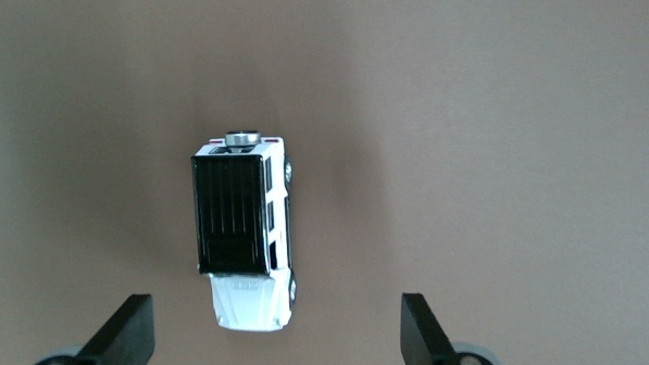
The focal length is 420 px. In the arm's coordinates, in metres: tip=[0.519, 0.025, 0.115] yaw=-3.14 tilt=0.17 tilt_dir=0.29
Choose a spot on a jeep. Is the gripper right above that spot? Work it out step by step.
Jeep: at (241, 229)
Where the gripper would land: (318, 211)
Offset right in the picture ≈ -0.037 m
Offset up in the picture ≈ 0.003 m
Picture right, in the arm's axes = (cos(yaw), sin(yaw)) = (cos(-3.14), sin(-3.14)) = (-1.000, -0.002)
Picture up, in the arm's axes = (-sin(yaw), cos(yaw)) = (0.002, -1.000)
Move = offset right × picture right + offset up × picture up = -0.037 × (-1.000, -0.002) + 0.003 × (0.002, -1.000) = (0.037, -0.003) m
Target = tip + move = (0.519, 0.025) + (0.037, -0.003) = (0.556, 0.022) m
Distance to move = √(0.037² + (-0.003)²) = 0.037 m
Lined up (within 0.02 m)? 0.037 ≥ 0.02, so no
